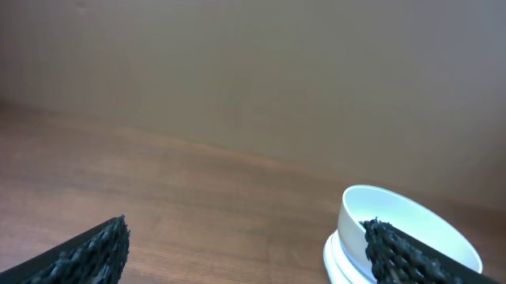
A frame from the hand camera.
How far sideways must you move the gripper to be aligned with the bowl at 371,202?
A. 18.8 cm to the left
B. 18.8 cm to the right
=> B. 18.8 cm to the right
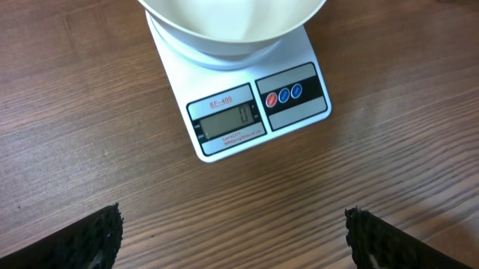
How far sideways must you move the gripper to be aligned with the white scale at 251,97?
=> 1.2 cm to the right
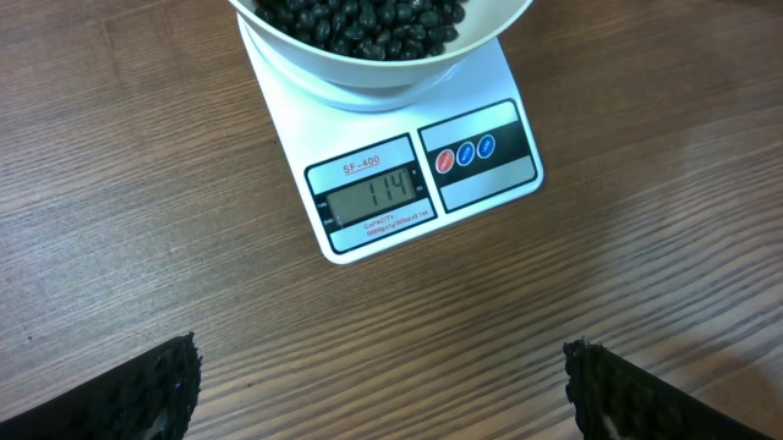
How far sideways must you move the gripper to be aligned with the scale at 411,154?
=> 1.2 cm to the right
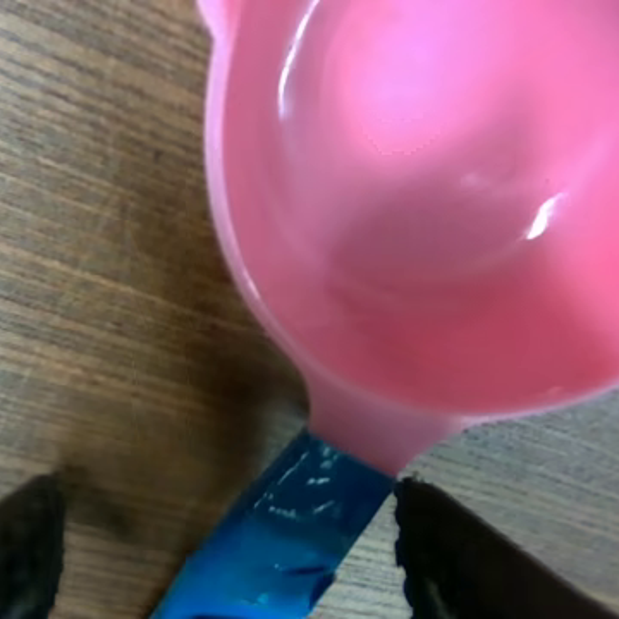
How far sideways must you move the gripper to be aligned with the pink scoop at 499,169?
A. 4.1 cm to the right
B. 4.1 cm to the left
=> A. 4.1 cm to the right
